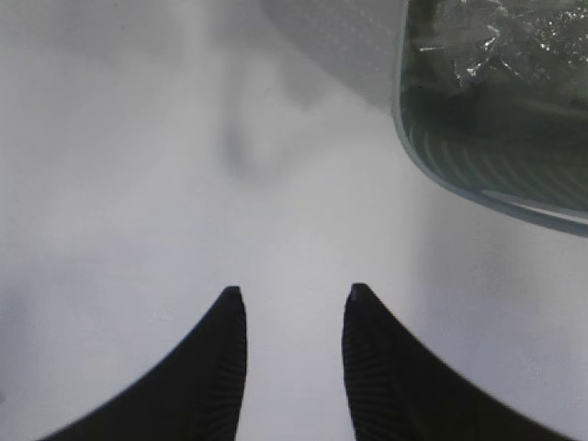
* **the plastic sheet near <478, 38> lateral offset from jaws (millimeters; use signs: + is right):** 84
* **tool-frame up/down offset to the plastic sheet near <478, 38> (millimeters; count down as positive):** -57
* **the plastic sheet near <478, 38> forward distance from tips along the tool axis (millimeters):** 110
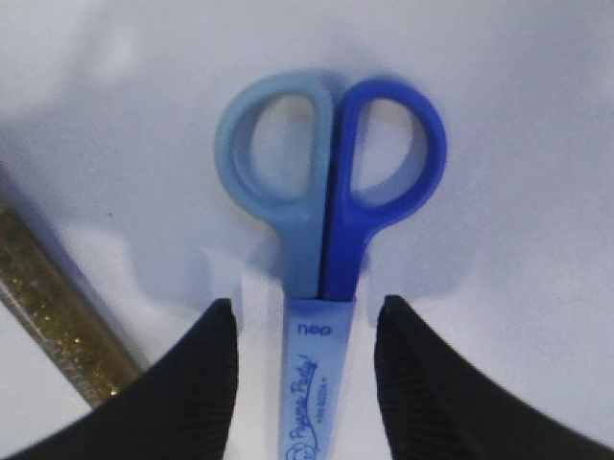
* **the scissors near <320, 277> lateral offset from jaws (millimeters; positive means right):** 4
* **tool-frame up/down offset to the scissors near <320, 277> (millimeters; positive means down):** -10
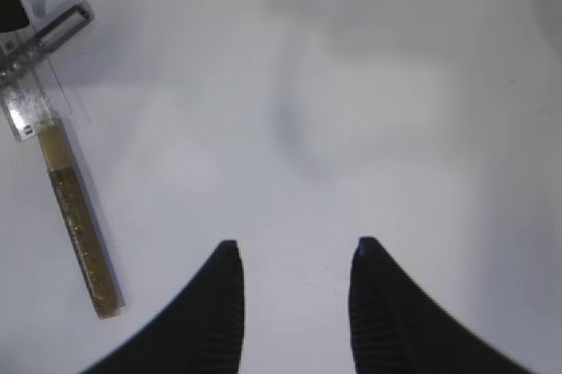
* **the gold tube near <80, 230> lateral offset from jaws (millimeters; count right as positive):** -129
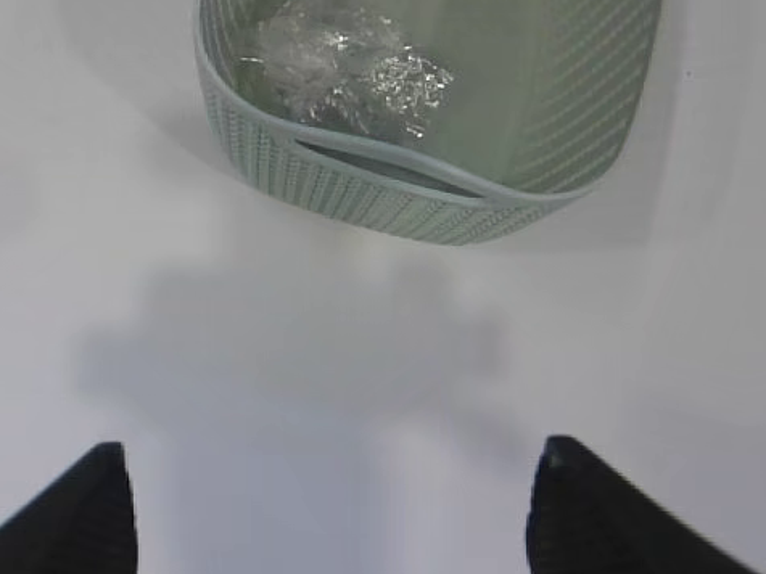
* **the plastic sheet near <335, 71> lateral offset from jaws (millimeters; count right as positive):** 7
